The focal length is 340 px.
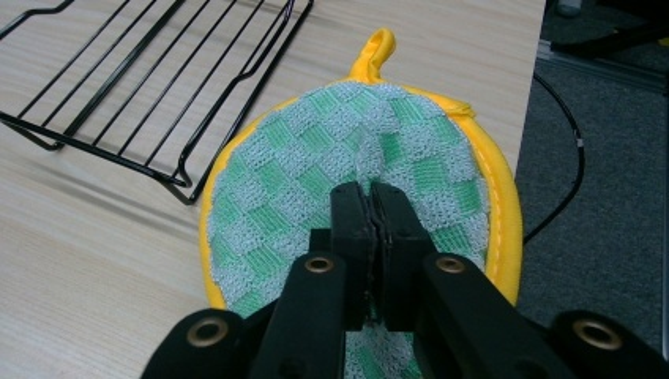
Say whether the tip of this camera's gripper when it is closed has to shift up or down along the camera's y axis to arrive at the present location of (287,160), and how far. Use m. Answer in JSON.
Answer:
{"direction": "up", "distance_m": 0.018}

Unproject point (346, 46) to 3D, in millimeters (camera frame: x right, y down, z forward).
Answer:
(10, -112, 269)

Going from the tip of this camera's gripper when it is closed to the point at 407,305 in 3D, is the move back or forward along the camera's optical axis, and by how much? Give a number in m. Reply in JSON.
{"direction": "back", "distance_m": 0.035}

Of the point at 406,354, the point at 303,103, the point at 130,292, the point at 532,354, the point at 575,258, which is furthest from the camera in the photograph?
the point at 575,258

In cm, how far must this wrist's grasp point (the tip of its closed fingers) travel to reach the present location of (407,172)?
2.5

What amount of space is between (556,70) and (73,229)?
4.179 feet

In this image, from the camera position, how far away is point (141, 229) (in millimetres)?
209

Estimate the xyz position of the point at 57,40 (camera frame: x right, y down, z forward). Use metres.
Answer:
(-0.223, -0.120, 0.275)

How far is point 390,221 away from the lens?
82 mm

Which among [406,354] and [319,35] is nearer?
[406,354]

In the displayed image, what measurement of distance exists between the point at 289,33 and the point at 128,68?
0.13 metres

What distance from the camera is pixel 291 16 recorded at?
0.28 meters

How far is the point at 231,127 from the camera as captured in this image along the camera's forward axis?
23.8 cm

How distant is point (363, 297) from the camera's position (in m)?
0.08

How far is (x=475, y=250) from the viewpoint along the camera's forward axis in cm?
10.8

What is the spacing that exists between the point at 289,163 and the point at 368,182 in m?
0.04

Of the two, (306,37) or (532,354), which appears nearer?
(532,354)

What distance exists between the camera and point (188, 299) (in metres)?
0.19

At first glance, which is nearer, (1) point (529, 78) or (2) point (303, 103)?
(2) point (303, 103)

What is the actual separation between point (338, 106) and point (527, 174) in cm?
93.8

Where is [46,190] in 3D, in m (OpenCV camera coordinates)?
(-0.186, 0.001, 0.220)

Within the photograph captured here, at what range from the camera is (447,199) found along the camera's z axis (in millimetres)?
116

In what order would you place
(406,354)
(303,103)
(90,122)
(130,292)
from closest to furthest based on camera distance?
(406,354) → (303,103) → (130,292) → (90,122)

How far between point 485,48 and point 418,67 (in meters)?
0.06

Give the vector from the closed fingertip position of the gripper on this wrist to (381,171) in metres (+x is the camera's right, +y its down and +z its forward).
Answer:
(0.008, -0.013, 0.011)

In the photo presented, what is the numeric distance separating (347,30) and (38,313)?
0.912ft

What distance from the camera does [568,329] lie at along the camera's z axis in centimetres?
5.7
